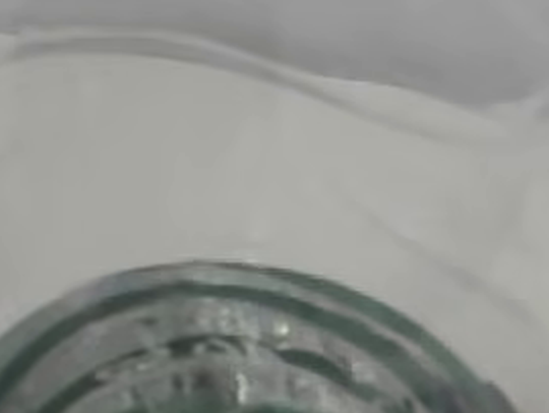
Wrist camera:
The spot at (425, 298) and the spot at (236, 141): which one is nearer to the camera? Answer in a sentence. Weighing the spot at (425, 298) against the spot at (236, 141) for camera distance, the nearer is the spot at (425, 298).
How far does the camera sit from the spot at (106, 186)? Answer in a sentence. The camera is separated from the spot at (106, 186) by 31.1 centimeters.
What's the distance from my viewpoint to the spot at (419, 304)? Answer in a sentence. The photo places the spot at (419, 304) at a depth of 25.9 centimeters.
Estimate the camera's range to the spot at (169, 92). Answer in a sentence. The spot at (169, 92) has a depth from the camera of 36.3 centimeters.
At what distance from the camera does the spot at (547, 377) appear? Answer in a sentence. From where the picture was taken, the spot at (547, 377) is about 23.3 centimeters away.
what is distance of the spot at (513, 257) to the camera
Answer in a sentence. The estimated depth of the spot at (513, 257) from the camera is 27.4 centimeters.
